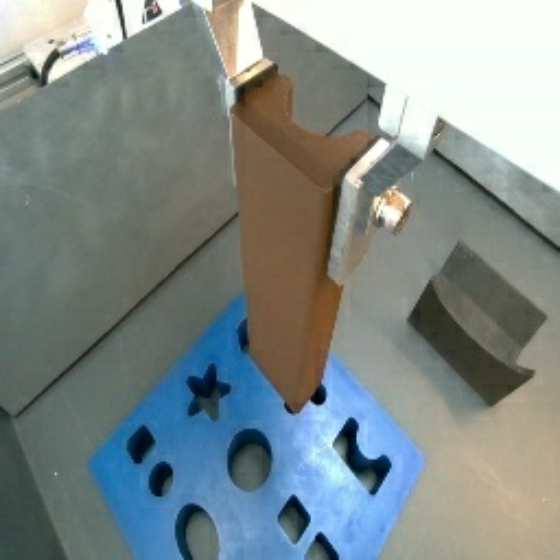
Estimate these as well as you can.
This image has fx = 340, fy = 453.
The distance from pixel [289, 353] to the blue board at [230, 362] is 7.4 inches.
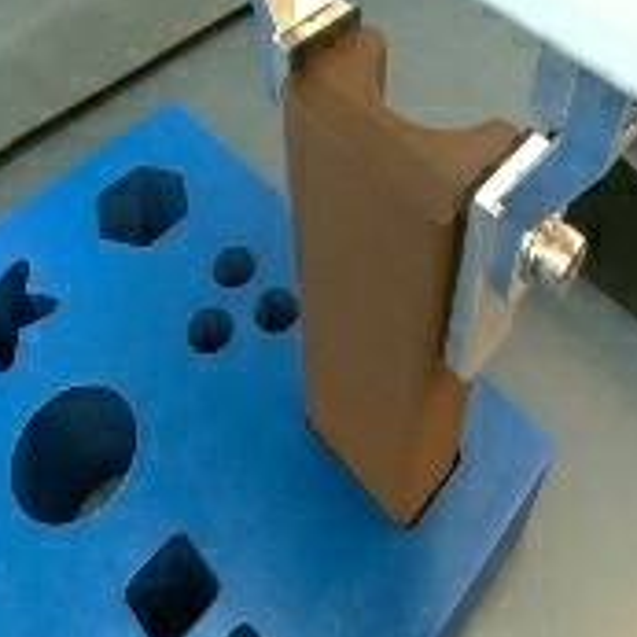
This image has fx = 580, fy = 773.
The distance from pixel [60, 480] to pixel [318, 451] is 4.3 inches.
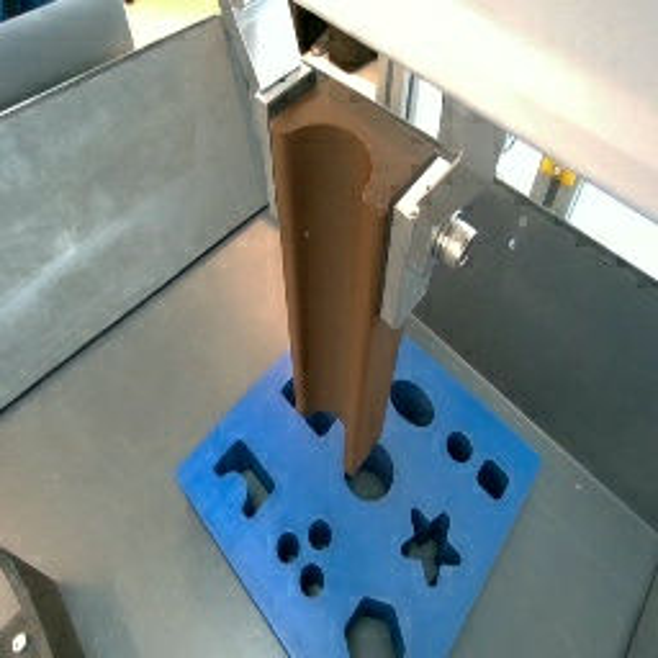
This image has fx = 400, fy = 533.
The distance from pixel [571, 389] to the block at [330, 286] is 12.8 inches.
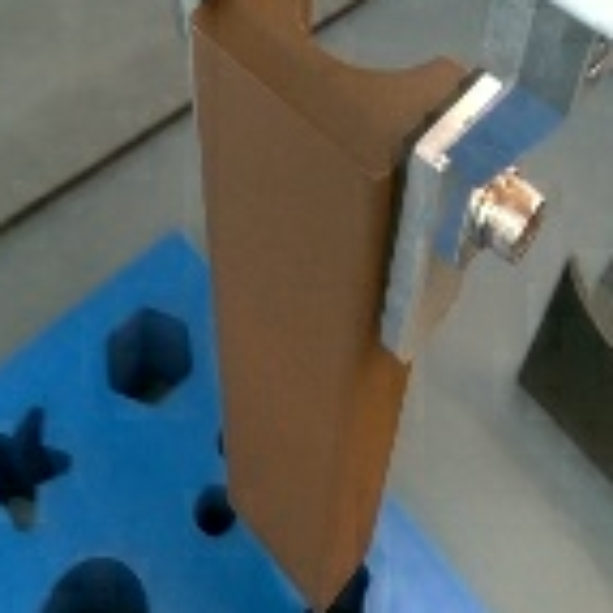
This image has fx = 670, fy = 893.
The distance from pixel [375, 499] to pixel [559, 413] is 7.5 inches.
